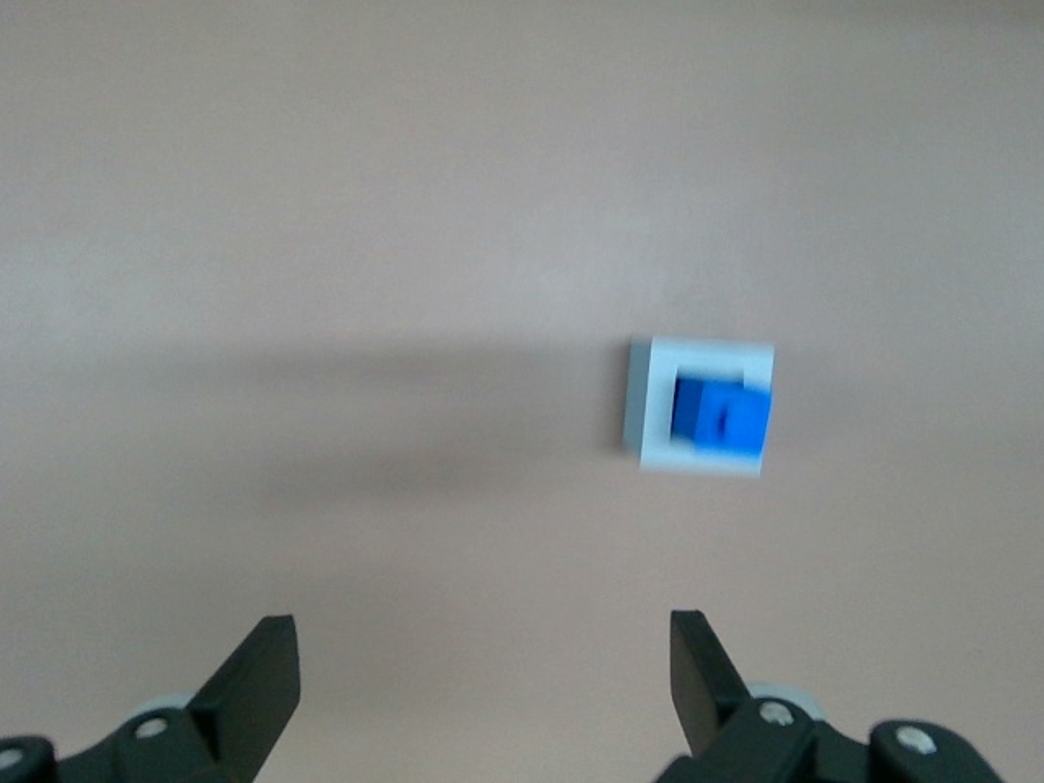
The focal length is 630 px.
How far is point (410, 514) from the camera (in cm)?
54.1
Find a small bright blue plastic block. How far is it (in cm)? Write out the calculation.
Position in the image: (720, 415)
Opposite edges: (674, 410), (768, 421)
Size in pixels = √((768 - 674)² + (421 - 410)²) = 95 px
True size ≈ 6.4 cm
Depth = focal length · true size / size in pixels = 630 · 6.4 / 95 = 42.4 cm
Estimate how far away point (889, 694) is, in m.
0.569
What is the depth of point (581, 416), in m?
0.536
